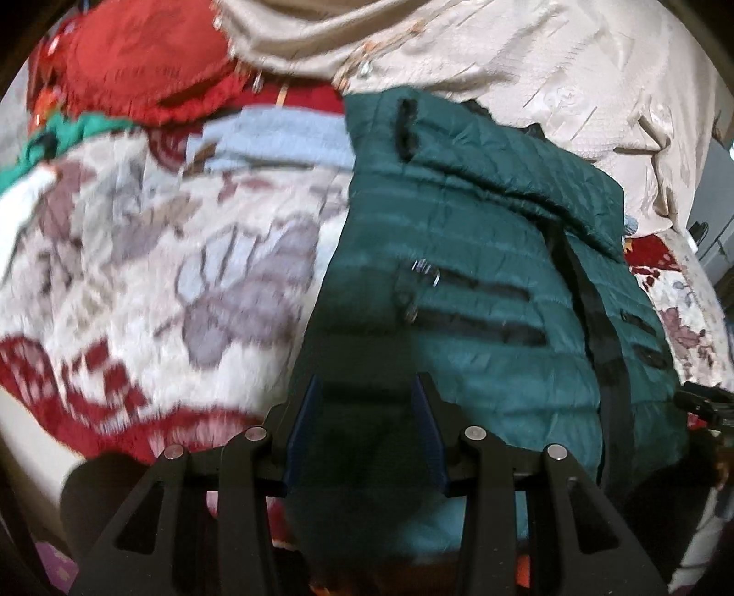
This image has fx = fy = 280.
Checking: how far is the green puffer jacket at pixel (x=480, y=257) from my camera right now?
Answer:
around 21.1 centimeters
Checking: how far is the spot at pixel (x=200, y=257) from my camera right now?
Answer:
around 20.2 centimeters
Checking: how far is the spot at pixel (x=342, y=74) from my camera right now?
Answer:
around 32.9 centimeters
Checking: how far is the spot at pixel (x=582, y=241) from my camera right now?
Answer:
around 29.0 centimeters
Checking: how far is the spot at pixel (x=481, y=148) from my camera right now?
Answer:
around 28.5 centimeters
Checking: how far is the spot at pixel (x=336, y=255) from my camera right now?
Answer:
around 18.9 centimeters
